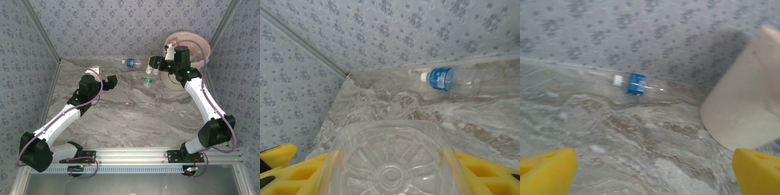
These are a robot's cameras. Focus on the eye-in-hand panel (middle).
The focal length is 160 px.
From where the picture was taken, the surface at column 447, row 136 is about 0.396 meters away.
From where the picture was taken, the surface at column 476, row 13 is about 0.361 meters away.
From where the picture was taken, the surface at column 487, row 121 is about 0.362 meters away.
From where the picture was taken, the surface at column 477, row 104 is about 0.394 meters away.
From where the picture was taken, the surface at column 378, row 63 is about 0.695 meters away.
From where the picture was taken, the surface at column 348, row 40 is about 0.618 meters away.
